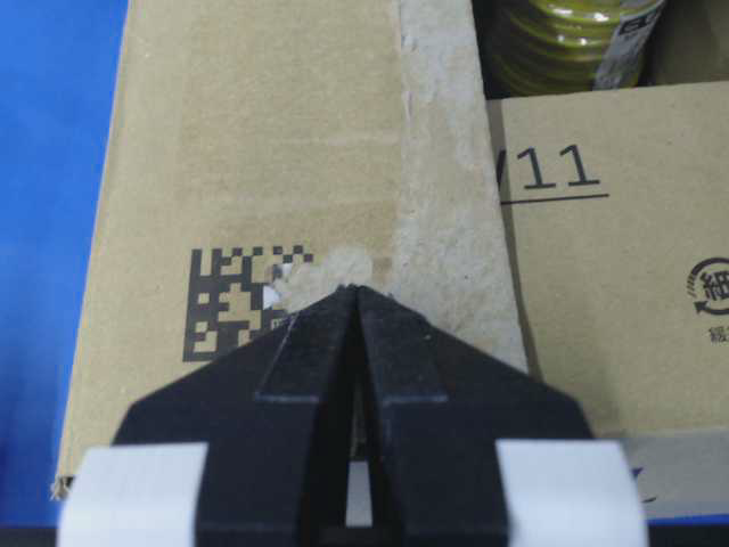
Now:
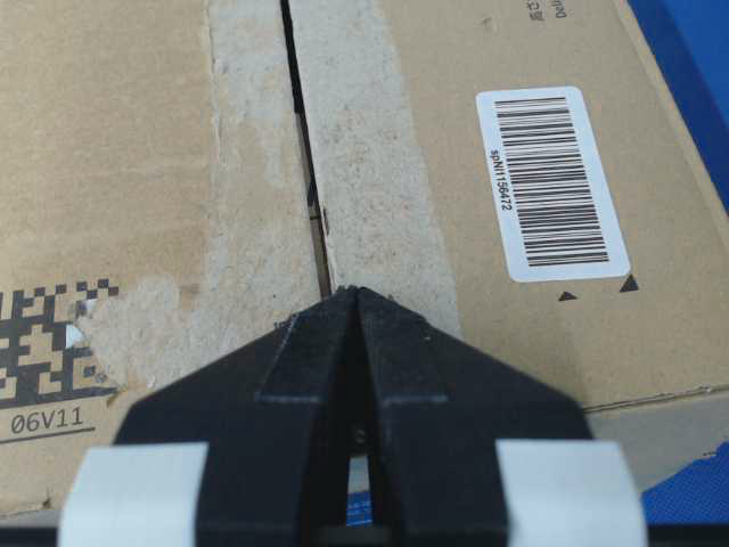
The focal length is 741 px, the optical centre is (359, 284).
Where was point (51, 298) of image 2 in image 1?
[249, 258]
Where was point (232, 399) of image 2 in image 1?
on the gripper
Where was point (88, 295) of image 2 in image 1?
[284, 259]
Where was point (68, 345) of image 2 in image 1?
[266, 306]
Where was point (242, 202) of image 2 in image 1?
[432, 180]
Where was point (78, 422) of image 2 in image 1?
hidden
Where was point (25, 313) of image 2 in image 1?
[224, 272]
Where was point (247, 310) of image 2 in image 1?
[439, 288]
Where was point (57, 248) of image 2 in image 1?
[253, 212]
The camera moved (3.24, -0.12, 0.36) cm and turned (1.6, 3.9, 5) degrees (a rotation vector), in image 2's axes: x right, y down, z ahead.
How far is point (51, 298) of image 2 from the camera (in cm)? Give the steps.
In image 1: (249, 258)
Lens distortion: small
Corrected for the turn = (249, 258) rotated by (-1.6, -3.9, -5) degrees = (196, 291)
Shift in x = 196 - 51 = 145 px
Pixels from centre = 196 - 359 = -163 px
Depth = (focal length * move right - pixels from centre * move ahead) / shift = (741 * 3.24 - (-163) * 0.36) / 145 = (2400.84 - (-58.68)) / 145 = 2459.52 / 145 = 17.0 cm
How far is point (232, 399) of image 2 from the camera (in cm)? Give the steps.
In image 1: it moves with the camera, so can't triangulate
Depth: about 9.8 cm
